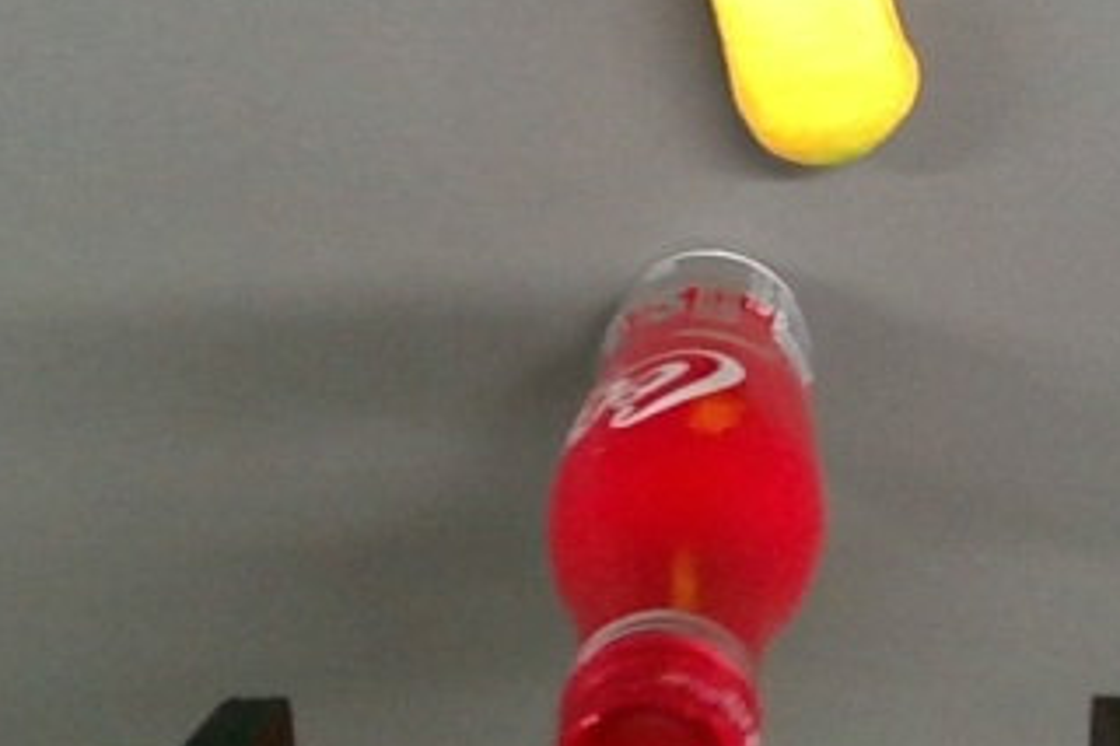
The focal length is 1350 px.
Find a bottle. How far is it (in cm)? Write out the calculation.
Location: (687, 495)
Edge pixels: (551, 553), (817, 553)
Apparent span = 817 - 551 = 266 px
True span ≈ 4.7 cm
Depth = focal length · true span / apparent span = 1350 · 4.7 / 266 = 23.9 cm
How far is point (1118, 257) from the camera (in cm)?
35.4
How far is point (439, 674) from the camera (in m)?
0.381
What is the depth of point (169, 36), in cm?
33.3
